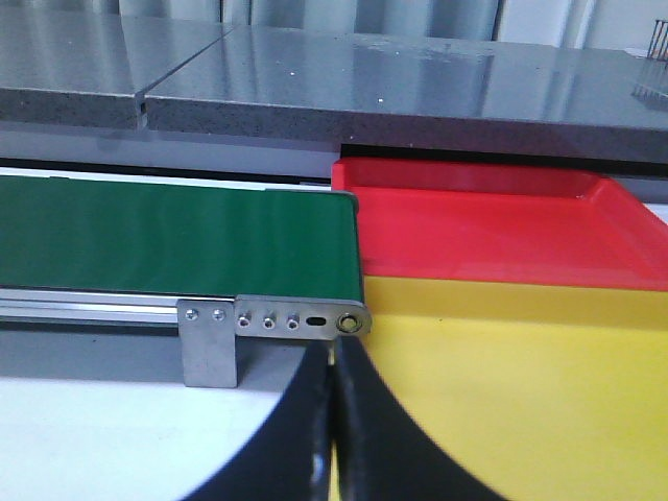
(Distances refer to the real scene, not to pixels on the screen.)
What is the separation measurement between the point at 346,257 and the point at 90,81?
42.6 centimetres

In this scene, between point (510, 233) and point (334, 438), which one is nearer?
point (334, 438)

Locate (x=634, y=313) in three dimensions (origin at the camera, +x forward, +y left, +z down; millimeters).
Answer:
(401, -234, 58)

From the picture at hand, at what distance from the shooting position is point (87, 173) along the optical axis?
606mm

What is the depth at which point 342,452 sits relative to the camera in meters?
0.09

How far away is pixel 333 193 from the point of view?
0.43 meters

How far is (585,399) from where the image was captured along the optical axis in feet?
1.10

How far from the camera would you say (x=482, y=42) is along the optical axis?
106.8 centimetres

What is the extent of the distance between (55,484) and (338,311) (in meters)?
0.17

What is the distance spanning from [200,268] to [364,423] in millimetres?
261

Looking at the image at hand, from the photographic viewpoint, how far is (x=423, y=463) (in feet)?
0.22

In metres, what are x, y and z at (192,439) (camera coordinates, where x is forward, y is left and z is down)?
(0.297, 0.079, 0.116)

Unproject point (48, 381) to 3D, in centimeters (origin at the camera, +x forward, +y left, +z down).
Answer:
(32.9, 17.9, 9.1)

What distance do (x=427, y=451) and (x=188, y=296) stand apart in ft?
0.82

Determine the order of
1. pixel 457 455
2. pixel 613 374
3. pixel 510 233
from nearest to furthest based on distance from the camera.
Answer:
pixel 457 455 < pixel 613 374 < pixel 510 233

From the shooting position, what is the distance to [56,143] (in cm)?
60.5

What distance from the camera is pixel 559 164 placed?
0.61m

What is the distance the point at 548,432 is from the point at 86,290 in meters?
0.29

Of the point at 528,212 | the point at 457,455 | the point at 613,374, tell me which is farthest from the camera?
the point at 528,212

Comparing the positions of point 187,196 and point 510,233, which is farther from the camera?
point 510,233

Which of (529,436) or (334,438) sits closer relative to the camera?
(334,438)

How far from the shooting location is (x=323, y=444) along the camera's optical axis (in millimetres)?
74

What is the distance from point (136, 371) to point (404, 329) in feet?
0.62
